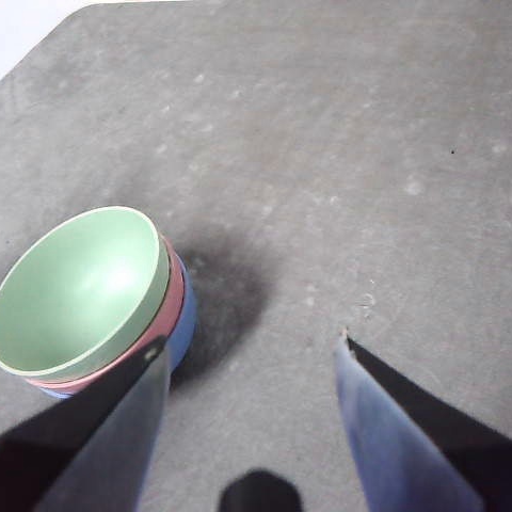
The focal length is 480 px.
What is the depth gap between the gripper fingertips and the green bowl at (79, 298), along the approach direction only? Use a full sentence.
Along the tool axis, the green bowl sits beyond the tool tip by 284 millimetres.
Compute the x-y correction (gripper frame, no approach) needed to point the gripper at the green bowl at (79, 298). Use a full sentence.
Aligning the claw with the green bowl at (79, 298) in gripper coordinates takes 159 millimetres left and 125 millimetres down.
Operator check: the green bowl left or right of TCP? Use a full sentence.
To line up with the green bowl, the gripper must shift left.
